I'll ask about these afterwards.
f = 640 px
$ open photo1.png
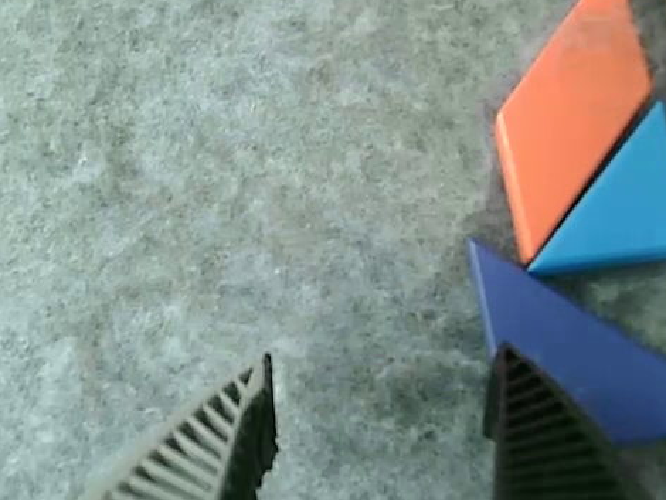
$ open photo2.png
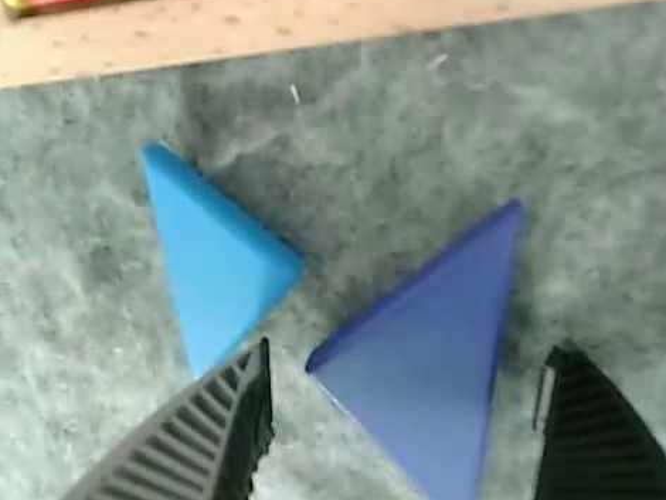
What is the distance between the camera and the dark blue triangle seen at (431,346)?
approximately 0.117 m

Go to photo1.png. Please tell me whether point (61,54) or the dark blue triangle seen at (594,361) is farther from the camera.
point (61,54)

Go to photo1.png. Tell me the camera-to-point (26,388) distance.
approximately 0.171 m

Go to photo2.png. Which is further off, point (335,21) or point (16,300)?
point (16,300)

